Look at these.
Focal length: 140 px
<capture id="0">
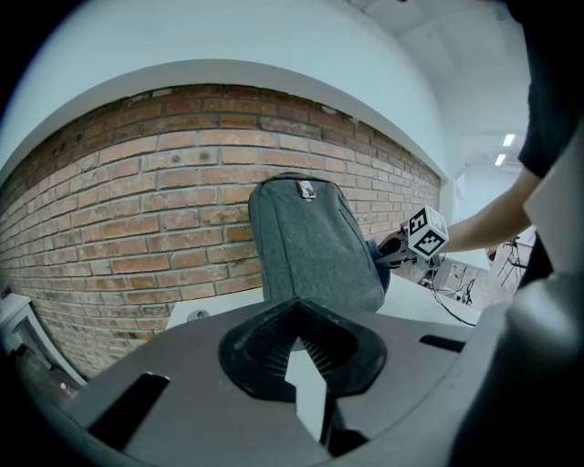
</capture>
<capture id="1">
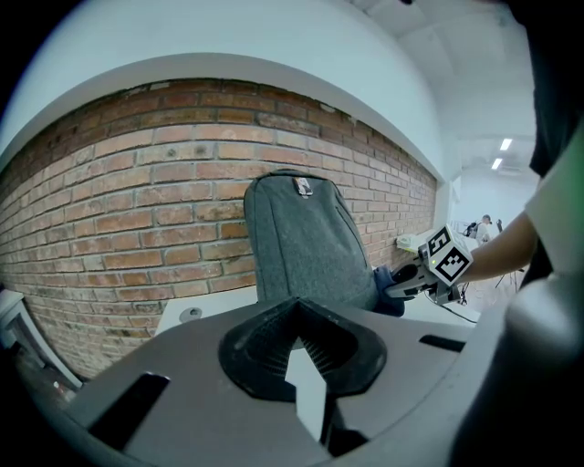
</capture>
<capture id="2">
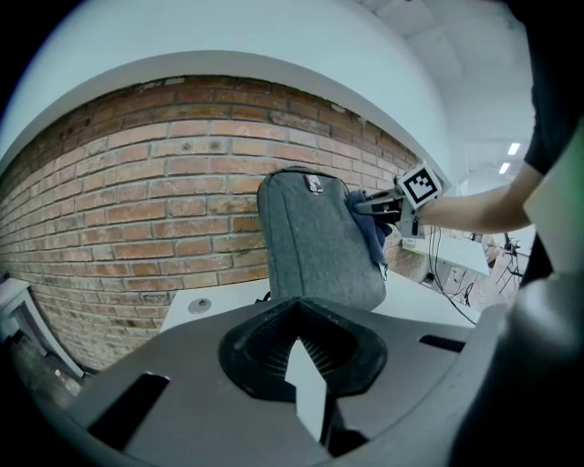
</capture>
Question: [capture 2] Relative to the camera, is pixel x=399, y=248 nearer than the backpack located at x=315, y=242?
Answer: no

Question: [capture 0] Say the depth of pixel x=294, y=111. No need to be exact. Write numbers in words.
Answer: forty centimetres

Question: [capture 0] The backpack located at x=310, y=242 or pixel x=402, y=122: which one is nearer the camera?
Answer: the backpack located at x=310, y=242

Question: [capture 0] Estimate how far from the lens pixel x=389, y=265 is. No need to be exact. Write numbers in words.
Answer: thirty-one centimetres

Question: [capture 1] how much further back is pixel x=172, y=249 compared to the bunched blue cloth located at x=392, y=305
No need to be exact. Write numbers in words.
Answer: six centimetres

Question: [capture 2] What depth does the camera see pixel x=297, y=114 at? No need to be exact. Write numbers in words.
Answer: forty centimetres

